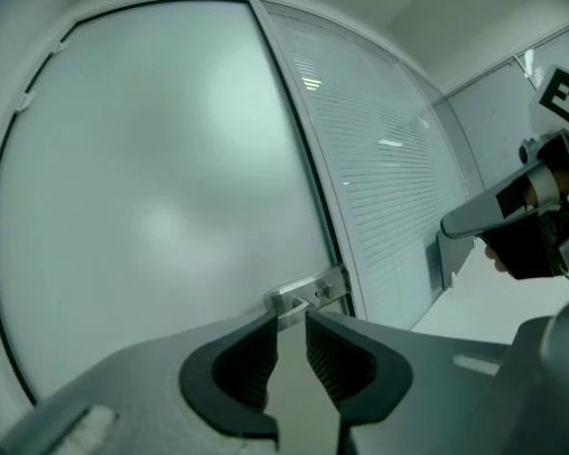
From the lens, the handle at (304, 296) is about 0.307 meters away.
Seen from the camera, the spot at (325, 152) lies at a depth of 0.388 meters.
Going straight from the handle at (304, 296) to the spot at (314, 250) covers 0.098 meters.
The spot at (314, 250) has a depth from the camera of 0.353 meters.
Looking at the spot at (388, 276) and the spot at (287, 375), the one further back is the spot at (388, 276).
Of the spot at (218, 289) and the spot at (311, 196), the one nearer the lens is the spot at (218, 289).
